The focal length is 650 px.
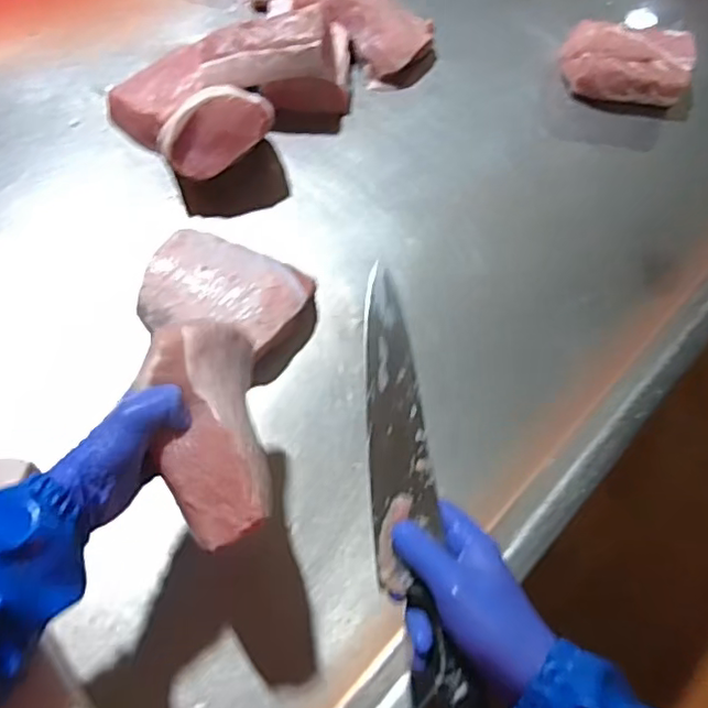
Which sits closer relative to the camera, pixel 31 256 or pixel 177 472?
pixel 177 472

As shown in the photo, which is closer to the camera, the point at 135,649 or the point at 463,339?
the point at 135,649

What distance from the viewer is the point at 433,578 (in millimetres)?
441

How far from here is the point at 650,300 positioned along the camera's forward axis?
0.79m

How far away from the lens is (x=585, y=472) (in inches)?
26.38

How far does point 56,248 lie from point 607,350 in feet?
2.13

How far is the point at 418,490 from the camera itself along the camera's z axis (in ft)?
1.60

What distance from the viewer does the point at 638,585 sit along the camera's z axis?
145.1 cm

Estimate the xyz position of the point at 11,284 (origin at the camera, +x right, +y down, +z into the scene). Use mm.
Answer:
(-402, -82, 719)

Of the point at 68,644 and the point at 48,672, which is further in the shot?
the point at 68,644

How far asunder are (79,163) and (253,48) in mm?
270

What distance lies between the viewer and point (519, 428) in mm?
707

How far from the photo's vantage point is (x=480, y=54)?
0.94m

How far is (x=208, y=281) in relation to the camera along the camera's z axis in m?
0.67

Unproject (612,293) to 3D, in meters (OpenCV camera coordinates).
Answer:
(0.301, -0.076, 0.801)

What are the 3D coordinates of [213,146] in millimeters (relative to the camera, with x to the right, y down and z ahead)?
(-162, -238, 711)

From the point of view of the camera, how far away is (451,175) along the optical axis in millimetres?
866

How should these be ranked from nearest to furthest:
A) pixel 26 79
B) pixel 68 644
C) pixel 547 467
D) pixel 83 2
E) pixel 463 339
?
pixel 68 644
pixel 547 467
pixel 463 339
pixel 26 79
pixel 83 2

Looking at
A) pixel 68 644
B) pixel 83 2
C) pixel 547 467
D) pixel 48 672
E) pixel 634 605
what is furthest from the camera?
pixel 634 605

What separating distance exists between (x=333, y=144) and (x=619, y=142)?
39.6 centimetres

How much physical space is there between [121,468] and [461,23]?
0.84 meters

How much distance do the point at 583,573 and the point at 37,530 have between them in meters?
1.29

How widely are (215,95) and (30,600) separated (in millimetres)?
550
